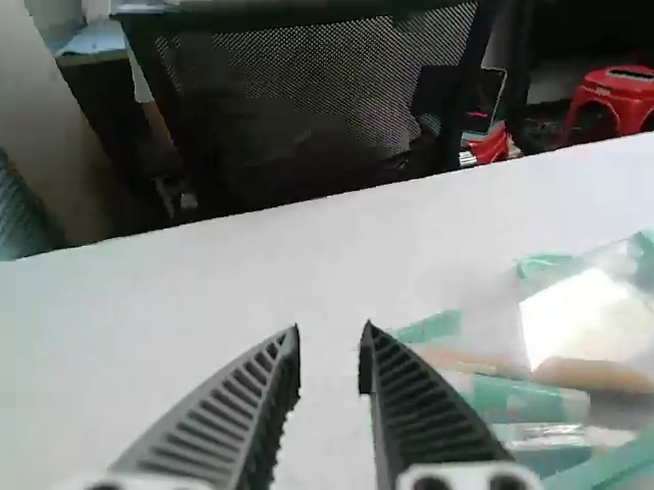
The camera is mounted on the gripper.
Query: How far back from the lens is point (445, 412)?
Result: The depth is 9 centimeters.
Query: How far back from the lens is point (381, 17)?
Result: The depth is 61 centimeters.
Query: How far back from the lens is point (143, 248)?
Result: The depth is 43 centimeters.
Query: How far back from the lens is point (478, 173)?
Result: The depth is 48 centimeters.
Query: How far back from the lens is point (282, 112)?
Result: The depth is 68 centimeters.
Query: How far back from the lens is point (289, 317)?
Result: The depth is 35 centimeters.
